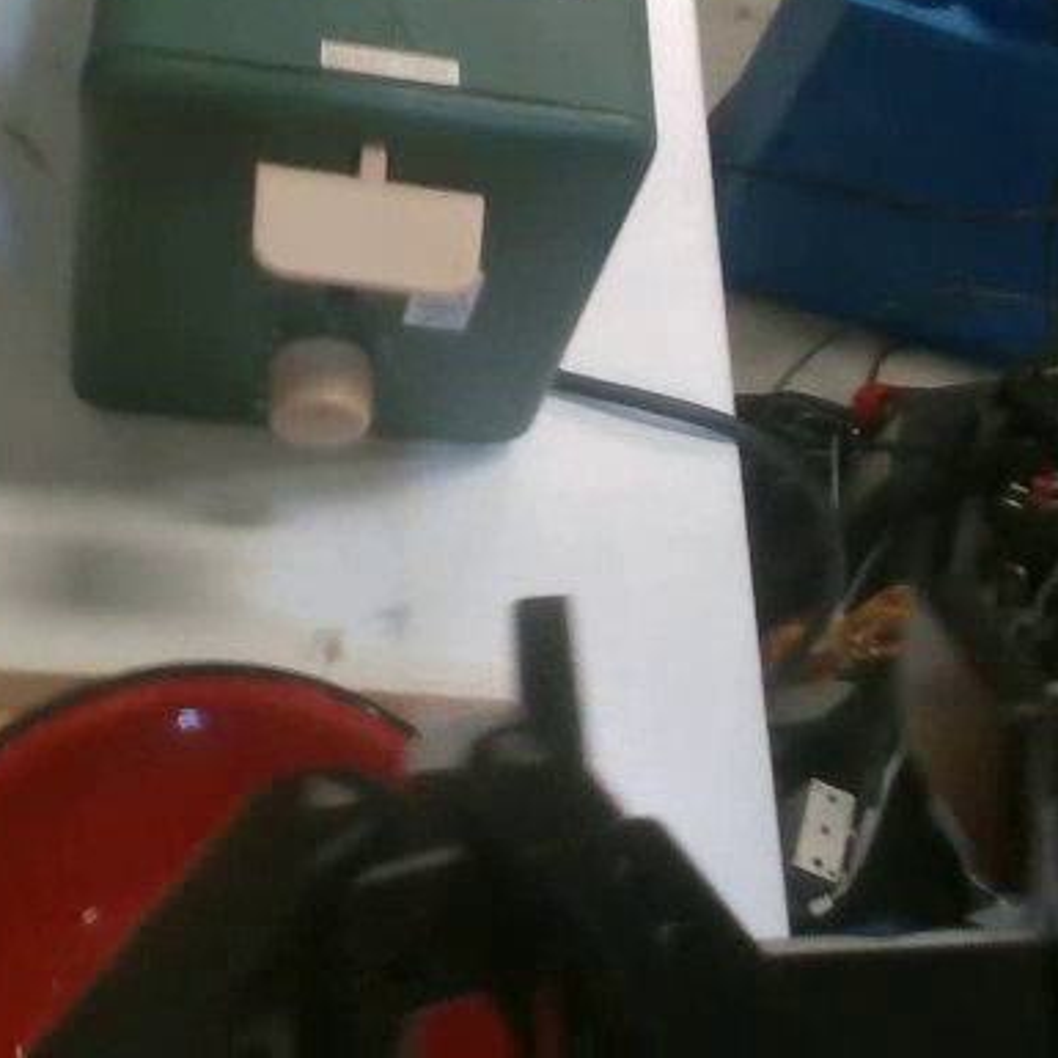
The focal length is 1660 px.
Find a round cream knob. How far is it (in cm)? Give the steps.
Pixel: (320, 394)
Edge pixels: (321, 336), (321, 446)
Apparent size = 446 − 336 = 110 px
Actual size ≈ 3.1 cm
Depth = focal length × actual size / apparent size = 1660 × 3.1 / 110 = 46.8 cm
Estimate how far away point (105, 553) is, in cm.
45.9
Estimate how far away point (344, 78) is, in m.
0.355
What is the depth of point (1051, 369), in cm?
78.4
